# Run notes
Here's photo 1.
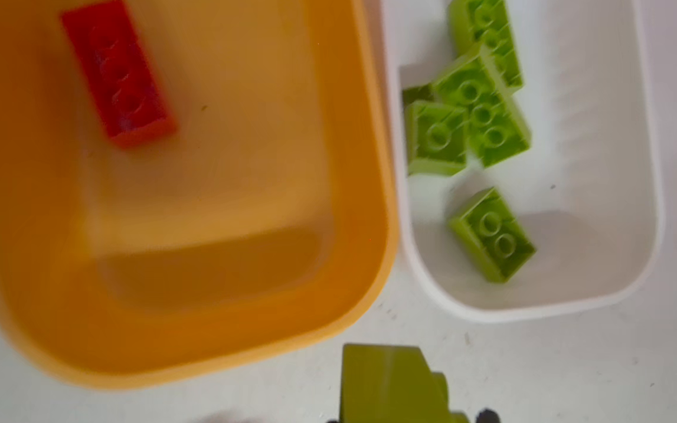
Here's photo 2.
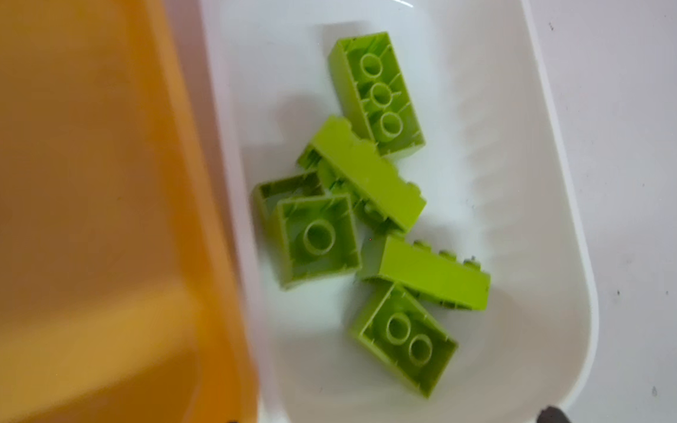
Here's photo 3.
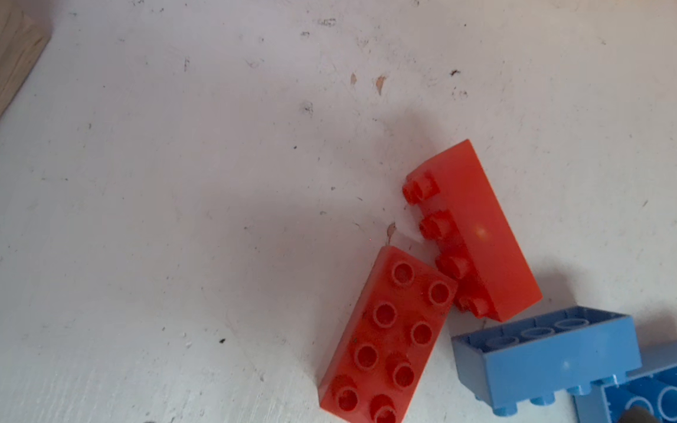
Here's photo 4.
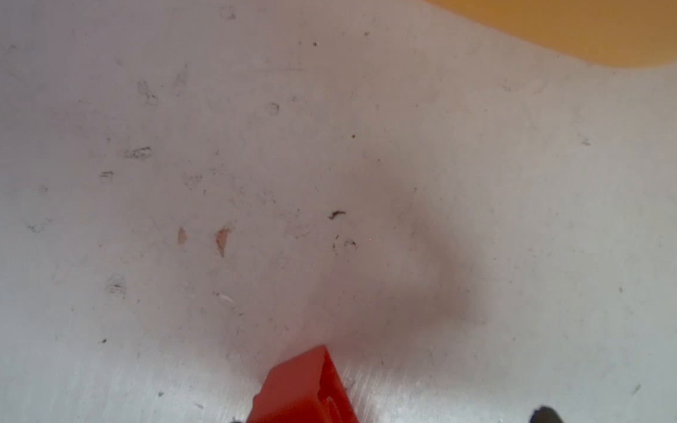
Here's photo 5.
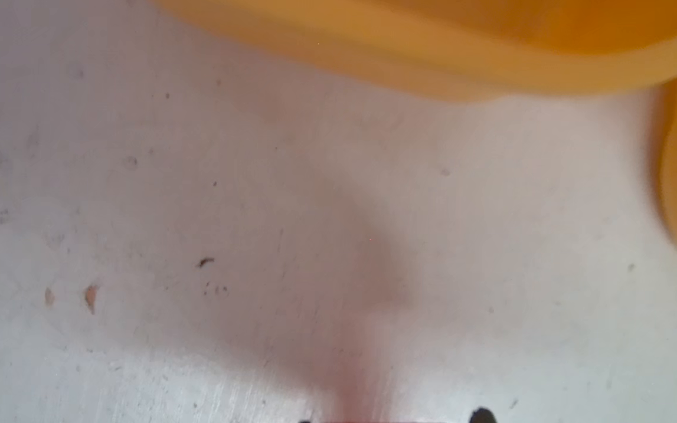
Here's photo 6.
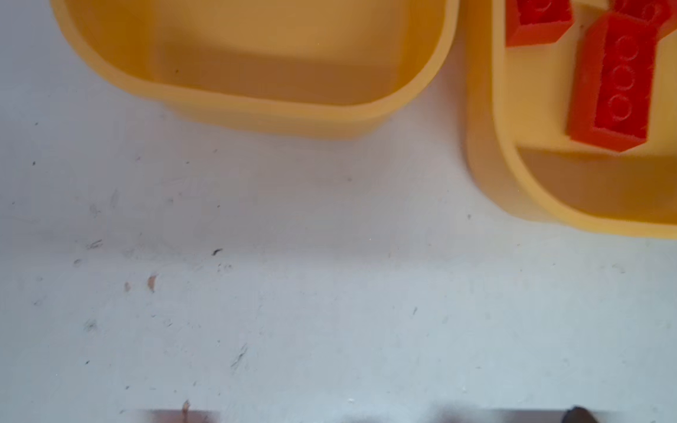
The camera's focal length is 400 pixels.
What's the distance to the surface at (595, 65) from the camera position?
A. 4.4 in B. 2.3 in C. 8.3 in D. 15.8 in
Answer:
C
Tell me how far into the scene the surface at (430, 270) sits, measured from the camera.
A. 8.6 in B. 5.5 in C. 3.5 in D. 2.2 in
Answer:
A
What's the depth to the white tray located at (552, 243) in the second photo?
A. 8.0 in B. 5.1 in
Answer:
A
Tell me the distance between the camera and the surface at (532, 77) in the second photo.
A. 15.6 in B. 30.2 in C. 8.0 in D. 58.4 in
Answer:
C
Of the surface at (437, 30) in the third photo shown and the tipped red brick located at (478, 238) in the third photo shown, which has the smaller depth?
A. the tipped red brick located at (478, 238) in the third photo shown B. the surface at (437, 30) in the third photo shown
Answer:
A
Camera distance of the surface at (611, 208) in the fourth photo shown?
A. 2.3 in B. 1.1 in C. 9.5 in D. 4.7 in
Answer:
D
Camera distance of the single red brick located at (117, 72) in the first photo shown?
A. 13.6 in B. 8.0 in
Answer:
B
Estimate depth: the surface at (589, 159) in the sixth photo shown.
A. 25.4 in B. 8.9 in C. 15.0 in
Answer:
B
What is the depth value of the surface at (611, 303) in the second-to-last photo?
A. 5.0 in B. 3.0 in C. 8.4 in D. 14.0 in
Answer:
A
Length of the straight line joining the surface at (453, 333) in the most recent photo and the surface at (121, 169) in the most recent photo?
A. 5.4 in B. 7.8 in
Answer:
B
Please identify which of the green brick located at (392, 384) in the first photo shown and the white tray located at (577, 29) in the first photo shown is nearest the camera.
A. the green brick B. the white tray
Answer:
A
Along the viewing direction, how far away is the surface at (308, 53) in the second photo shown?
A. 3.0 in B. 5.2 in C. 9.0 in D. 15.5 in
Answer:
C
